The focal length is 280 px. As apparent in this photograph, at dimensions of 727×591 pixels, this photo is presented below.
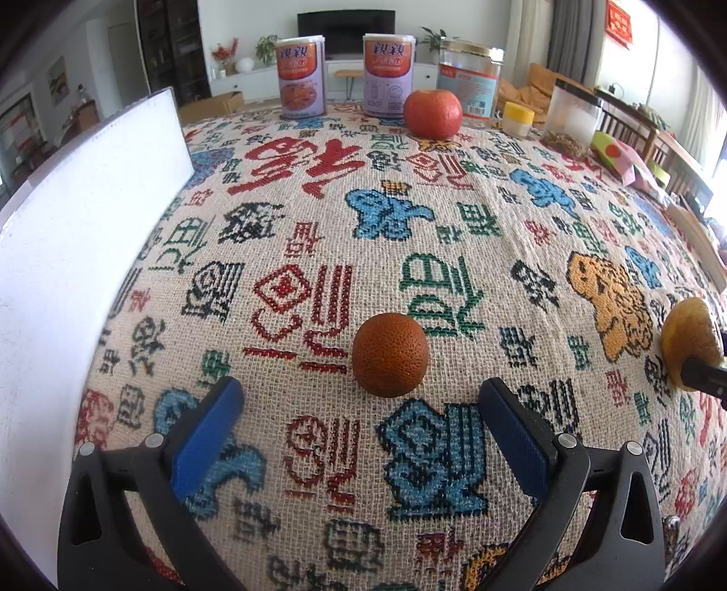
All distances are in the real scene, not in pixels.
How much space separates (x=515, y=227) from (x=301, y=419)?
0.602 ft

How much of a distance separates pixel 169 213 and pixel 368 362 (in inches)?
8.48

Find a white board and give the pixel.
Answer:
[81,254]

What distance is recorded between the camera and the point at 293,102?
11.58 inches

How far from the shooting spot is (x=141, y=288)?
0.472 ft

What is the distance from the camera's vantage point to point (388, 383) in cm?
9.6

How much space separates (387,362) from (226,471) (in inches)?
3.13

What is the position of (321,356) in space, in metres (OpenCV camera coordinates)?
(-0.017, 0.024, 0.122)

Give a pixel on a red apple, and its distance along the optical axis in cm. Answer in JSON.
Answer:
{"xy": [432, 113], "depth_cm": 23.7}

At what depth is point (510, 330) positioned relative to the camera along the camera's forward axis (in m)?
0.128

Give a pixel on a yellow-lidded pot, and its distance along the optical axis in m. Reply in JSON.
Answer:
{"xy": [517, 119], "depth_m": 0.288}

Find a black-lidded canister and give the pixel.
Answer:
(575, 116)

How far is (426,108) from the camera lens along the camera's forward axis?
0.236m

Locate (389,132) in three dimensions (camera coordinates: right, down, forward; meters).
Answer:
(0.033, -0.191, 0.277)

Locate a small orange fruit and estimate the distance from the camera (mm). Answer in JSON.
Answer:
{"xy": [389, 354], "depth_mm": 94}

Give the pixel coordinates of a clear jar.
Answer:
(470, 77)

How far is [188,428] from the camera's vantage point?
0.065 meters

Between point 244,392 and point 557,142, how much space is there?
1.594 feet

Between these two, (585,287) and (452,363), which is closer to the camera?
(452,363)

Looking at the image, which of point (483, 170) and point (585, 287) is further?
point (483, 170)

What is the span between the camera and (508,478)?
3.39 inches

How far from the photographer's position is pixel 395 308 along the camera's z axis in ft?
0.448

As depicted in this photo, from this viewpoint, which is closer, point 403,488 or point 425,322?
point 403,488
